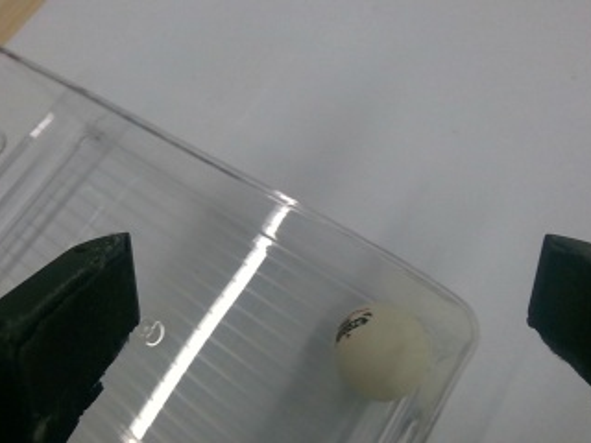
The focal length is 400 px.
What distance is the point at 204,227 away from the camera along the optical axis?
23.3 centimetres

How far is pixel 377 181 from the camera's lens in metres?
0.23

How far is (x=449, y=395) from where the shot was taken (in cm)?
18.5

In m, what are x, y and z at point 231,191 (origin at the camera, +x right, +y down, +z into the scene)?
(-0.038, -0.018, 0.239)

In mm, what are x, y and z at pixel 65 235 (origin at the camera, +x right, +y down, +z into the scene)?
(-142, 9, 248)

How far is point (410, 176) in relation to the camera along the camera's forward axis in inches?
8.80

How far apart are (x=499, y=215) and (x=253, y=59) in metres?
0.18

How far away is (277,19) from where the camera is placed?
0.28 meters

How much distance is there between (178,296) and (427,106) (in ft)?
0.59

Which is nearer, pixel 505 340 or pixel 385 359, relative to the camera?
pixel 385 359

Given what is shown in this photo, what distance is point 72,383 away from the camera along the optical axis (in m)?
0.07

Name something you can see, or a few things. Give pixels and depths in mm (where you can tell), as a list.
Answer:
- clear box (183, 211)
- white ball (381, 351): 155 mm

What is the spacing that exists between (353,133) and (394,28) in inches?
3.18

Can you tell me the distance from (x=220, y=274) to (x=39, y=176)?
0.15m

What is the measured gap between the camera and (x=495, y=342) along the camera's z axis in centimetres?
18.9

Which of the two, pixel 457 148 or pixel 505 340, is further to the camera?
pixel 457 148

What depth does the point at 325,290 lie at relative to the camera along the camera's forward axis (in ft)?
0.69

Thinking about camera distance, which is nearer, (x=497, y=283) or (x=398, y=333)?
(x=398, y=333)
